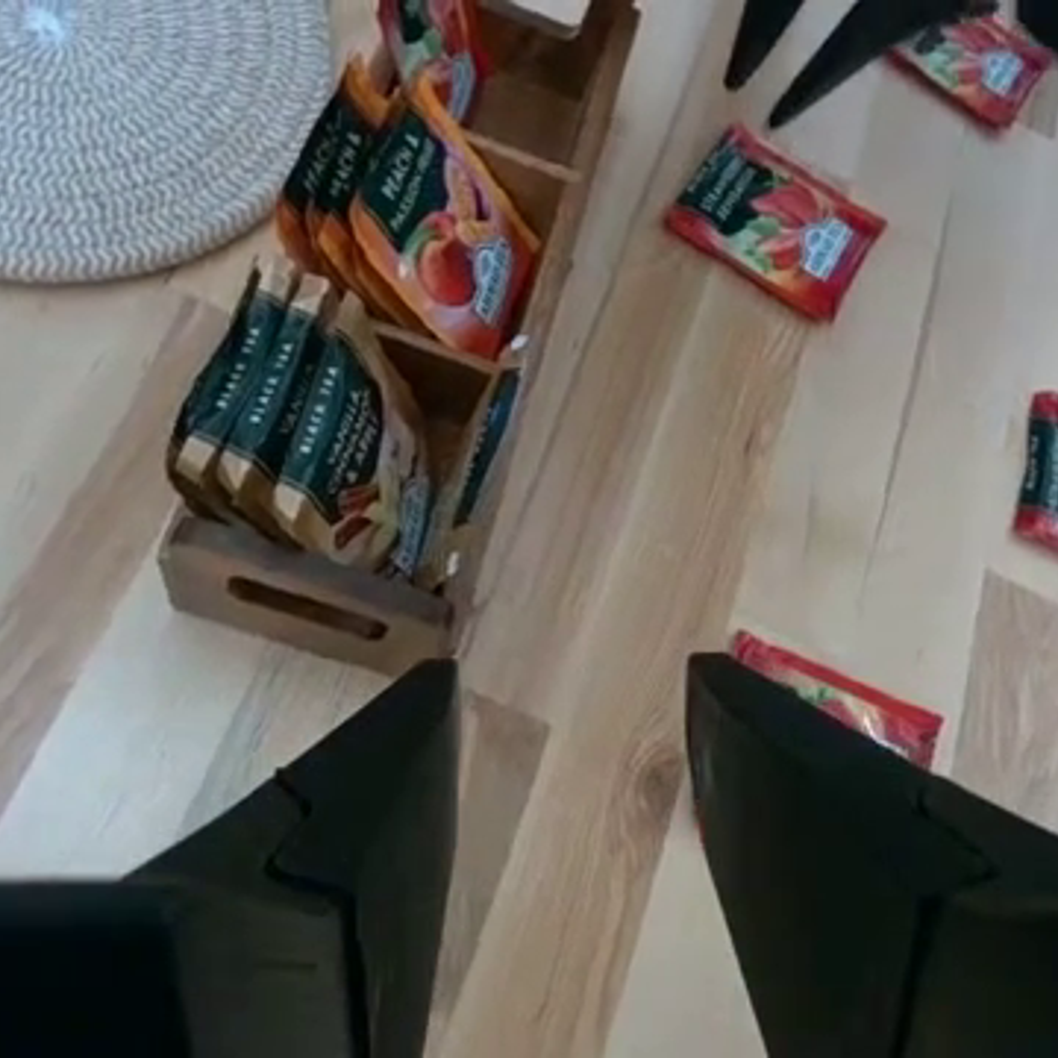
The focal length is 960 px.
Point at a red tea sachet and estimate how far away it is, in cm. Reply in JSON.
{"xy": [765, 218], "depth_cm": 37.2}
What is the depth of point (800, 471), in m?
0.340
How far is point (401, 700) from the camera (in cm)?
9.3
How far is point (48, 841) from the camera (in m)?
0.248
